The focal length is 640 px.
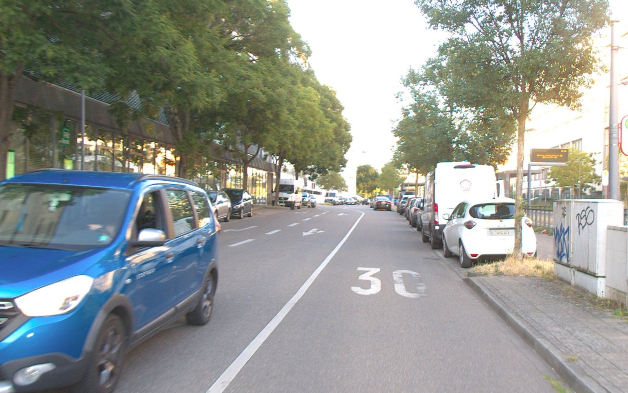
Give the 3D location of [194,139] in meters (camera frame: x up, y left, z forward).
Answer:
(2.24, 4.89, 26.31)

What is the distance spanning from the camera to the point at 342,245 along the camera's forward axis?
69.9ft

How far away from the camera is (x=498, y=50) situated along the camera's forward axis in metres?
13.3

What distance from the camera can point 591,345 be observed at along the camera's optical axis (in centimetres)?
680

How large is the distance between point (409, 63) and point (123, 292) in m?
22.6

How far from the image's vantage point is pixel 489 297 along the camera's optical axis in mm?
10228

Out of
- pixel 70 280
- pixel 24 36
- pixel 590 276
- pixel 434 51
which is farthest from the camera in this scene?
pixel 434 51

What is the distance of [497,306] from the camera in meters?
9.48

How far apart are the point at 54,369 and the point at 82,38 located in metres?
9.17

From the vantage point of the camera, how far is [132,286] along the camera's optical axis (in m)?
5.13

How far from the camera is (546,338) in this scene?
23.4 ft

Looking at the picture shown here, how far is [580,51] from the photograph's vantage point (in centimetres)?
1160

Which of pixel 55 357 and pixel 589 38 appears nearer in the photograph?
pixel 55 357

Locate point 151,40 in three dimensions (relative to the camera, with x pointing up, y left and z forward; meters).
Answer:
(2.79, 3.05, 12.11)

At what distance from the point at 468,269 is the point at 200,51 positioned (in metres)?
8.10

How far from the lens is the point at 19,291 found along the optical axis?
424 cm

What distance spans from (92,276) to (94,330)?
37 centimetres

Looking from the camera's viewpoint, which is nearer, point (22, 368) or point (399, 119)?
point (22, 368)

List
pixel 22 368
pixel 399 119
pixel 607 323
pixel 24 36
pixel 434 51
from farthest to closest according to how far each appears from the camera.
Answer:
pixel 399 119
pixel 434 51
pixel 24 36
pixel 607 323
pixel 22 368

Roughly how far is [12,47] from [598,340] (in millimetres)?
9955

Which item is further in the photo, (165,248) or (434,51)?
(434,51)

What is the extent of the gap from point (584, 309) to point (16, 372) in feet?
24.1

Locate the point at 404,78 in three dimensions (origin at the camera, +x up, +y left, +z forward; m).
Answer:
(4.53, -3.69, 25.86)
